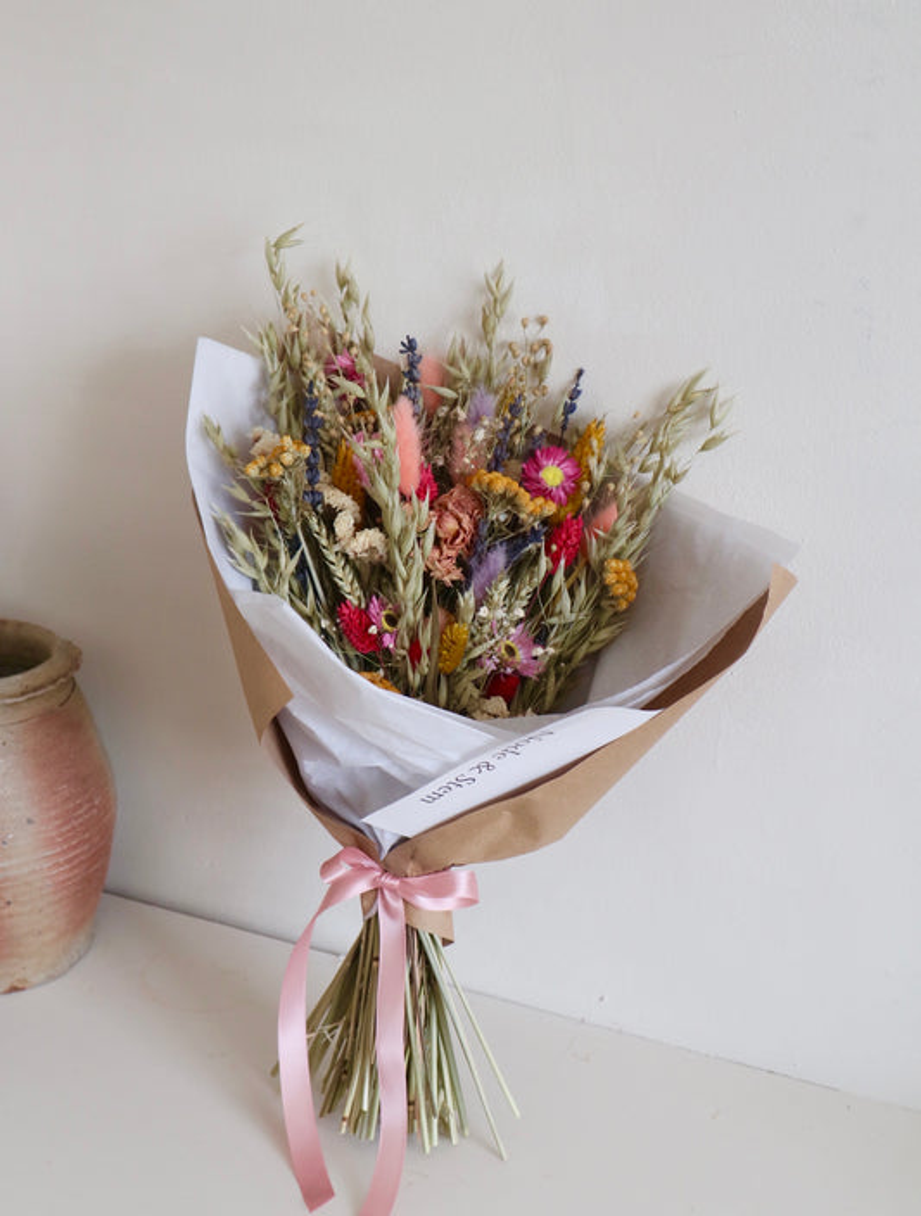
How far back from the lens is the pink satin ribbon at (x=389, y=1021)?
~85.4 centimetres
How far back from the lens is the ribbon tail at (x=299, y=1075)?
~88.0 centimetres
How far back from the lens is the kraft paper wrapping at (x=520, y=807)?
~80.7 centimetres
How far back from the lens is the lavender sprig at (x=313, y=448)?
~83.0 centimetres
